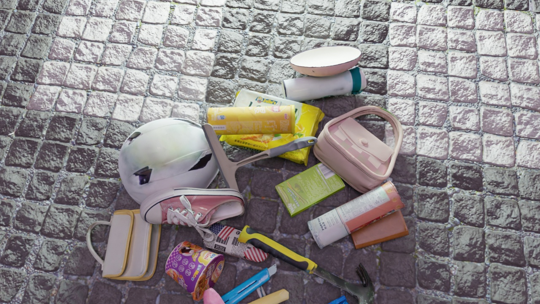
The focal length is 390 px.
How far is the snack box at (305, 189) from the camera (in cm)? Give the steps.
Opposite edges: (285, 206), (339, 176)
Physical size ≈ 15.5 cm
Size in the image = sqrt((339 - 285)^2 + (206 - 176)^2) = 62 px
Distance = focal length * physical size / size in the image = 390 * 15.5 / 62 = 97.5 cm
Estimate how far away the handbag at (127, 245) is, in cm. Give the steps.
Opposite edges: (86, 243), (159, 243)
Physical size ≈ 17.5 cm
Size in the image = 159 - 86 = 73 px
Distance = focal length * physical size / size in the image = 390 * 17.5 / 73 = 93.5 cm
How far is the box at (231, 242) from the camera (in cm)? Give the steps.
Opposite edges: (203, 240), (266, 259)
Physical size ≈ 15.7 cm
Size in the image = sqrt((266 - 203)^2 + (259 - 240)^2) = 66 px
Distance = focal length * physical size / size in the image = 390 * 15.7 / 66 = 92.8 cm
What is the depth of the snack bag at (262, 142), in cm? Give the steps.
Opposite edges: (232, 106), (317, 129)
Physical size ≈ 22.9 cm
Size in the image = sqrt((317 - 232)^2 + (129 - 106)^2) = 88 px
Distance = focal length * physical size / size in the image = 390 * 22.9 / 88 = 101.5 cm
